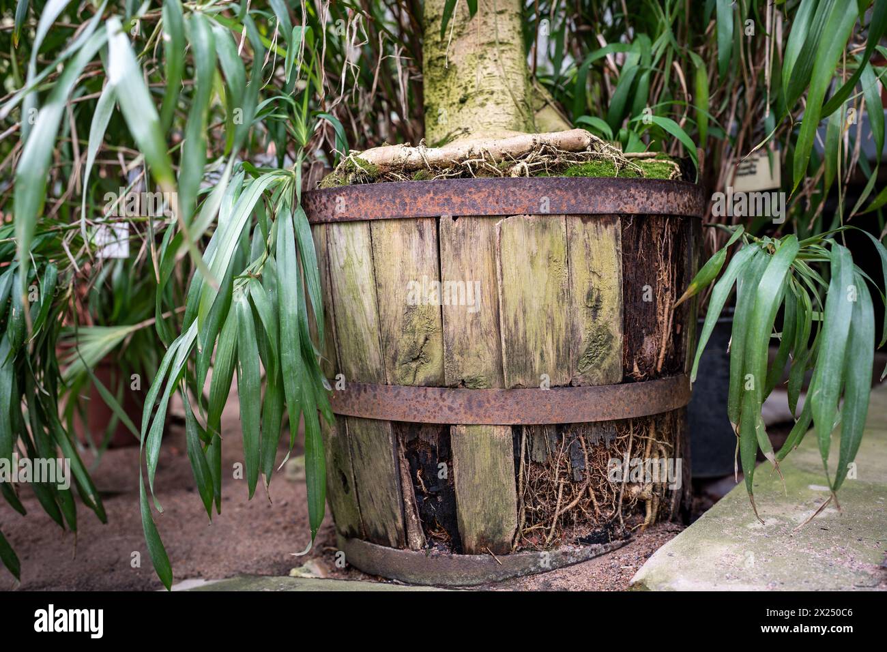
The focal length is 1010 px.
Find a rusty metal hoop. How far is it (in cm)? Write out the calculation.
Position in the image: (505, 198)
Opposite edges: (302, 201), (703, 194)
Span in pixels = sqrt((703 - 302)^2 + (201 - 194)^2) = 401 px
True span ≈ 55.3 cm
Depth = focal length * true span / span in pixels = 1010 * 55.3 / 401 = 139.3 cm
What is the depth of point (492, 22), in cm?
160.0
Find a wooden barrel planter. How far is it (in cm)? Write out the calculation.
Position in the image: (502, 369)
Opposite edges: (420, 582), (573, 181)
Span in pixels = sqrt((573 - 420)^2 + (582 - 181)^2) = 429 px
True span ≈ 60.9 cm
Depth = focal length * true span / span in pixels = 1010 * 60.9 / 429 = 143.4 cm
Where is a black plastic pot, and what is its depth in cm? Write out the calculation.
Position in the image: (712, 408)
Opposite edges: (709, 477), (719, 319)
Span in pixels = sqrt((719 - 709)^2 + (477 - 319)^2) = 158 px
True span ≈ 30.1 cm
Depth = focal length * true span / span in pixels = 1010 * 30.1 / 158 = 192.4 cm
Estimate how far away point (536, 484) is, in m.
1.454
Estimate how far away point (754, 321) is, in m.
1.229
